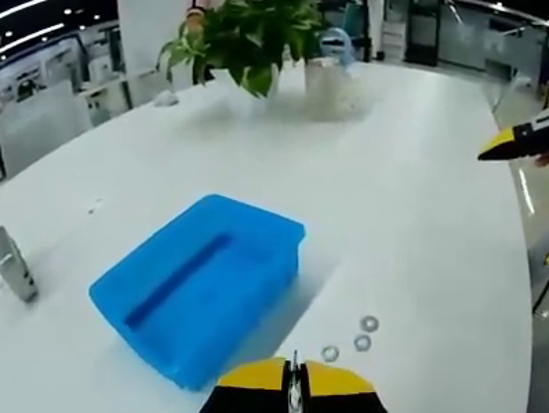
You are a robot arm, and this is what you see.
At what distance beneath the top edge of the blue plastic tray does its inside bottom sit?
Approximately 5 centimeters.

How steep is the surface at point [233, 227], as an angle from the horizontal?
Approximately 82 degrees.

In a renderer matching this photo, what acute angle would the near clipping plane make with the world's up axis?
Approximately 35 degrees.

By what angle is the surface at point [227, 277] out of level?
Approximately 1 degree.

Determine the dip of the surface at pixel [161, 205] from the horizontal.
Approximately 0 degrees.

